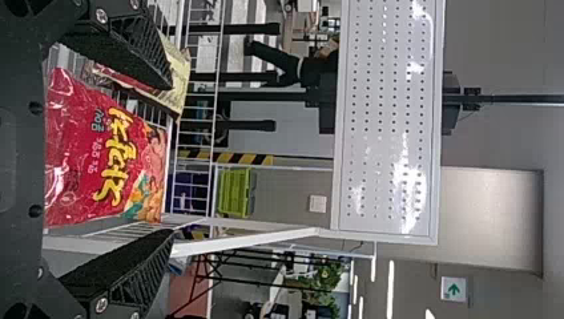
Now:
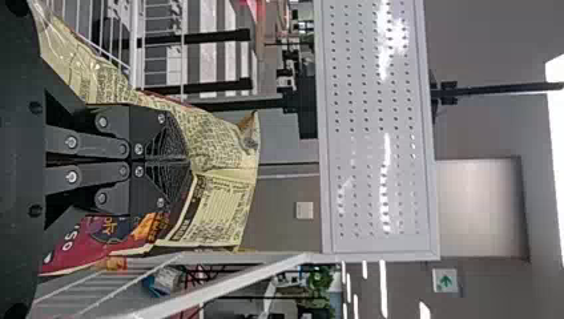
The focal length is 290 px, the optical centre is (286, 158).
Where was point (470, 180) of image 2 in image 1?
[487, 189]
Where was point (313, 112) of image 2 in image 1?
[333, 105]
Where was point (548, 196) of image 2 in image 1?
out of view
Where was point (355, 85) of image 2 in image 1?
[373, 82]
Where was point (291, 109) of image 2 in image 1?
[313, 104]
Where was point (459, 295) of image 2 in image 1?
[467, 305]
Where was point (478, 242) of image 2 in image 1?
[490, 252]
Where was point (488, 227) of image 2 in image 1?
[502, 238]
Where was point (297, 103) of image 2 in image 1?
[319, 97]
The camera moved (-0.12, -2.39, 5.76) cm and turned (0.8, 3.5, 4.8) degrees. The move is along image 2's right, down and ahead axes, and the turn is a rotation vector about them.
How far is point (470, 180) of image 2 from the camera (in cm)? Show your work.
Same point in image 1: (487, 189)
Lens distortion: small
With the camera's turn undone = (487, 189) rotated by (-0.8, -3.5, -4.8) degrees = (464, 176)
Parallax in x = 464 − 470 = -6 px, too small to triangulate
Depth ≈ 206.7 cm
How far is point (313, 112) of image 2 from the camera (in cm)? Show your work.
Same point in image 1: (333, 105)
Lens distortion: small
With the camera's turn undone = (333, 105) rotated by (-0.8, -3.5, -4.8) degrees = (311, 107)
Parallax in y = 107 − 112 = -5 px, too small to triangulate
Depth ≈ 147.3 cm
